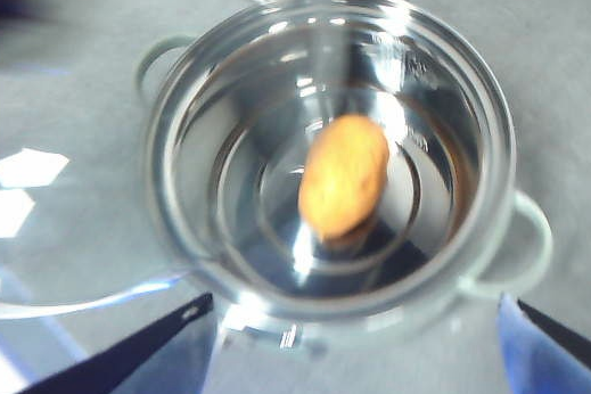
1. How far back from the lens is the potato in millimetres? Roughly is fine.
344 mm
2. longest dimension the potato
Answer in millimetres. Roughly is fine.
93 mm
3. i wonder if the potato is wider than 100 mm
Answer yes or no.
no
